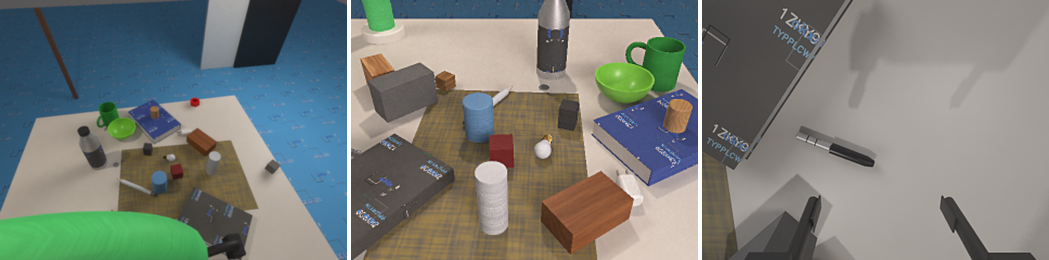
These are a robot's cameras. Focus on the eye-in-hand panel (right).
lens-to-book at 736,46 distance: 14.0cm
viewer distance to point 730,212: 19.7cm
est. distance the block at 766,243 to the plug at 837,150: 9.0cm
the plug at 837,150 depth from viewpoint: 17.7cm
the block at 766,243 depth: 16.3cm
